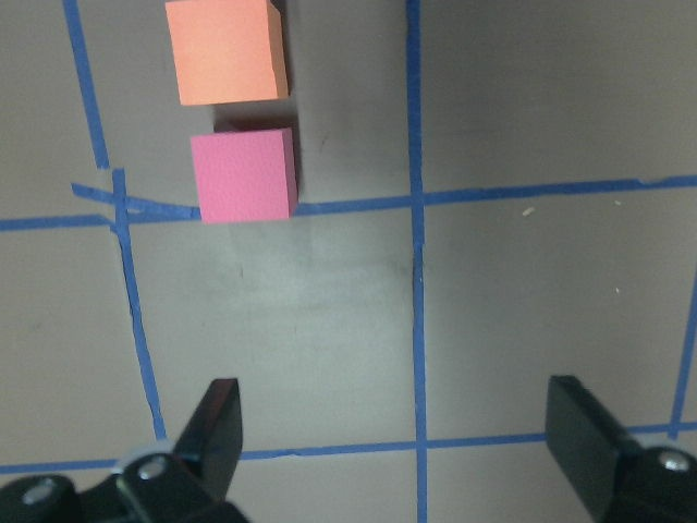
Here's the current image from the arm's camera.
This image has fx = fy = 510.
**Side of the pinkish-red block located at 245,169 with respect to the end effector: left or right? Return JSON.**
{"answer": "left"}

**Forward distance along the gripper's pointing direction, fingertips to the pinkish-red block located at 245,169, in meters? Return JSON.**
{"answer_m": 0.193}

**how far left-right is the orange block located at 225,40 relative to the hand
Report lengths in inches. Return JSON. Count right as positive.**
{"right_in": -3.8}

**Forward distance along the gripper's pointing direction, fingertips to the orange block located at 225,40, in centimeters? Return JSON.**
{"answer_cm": 18.5}

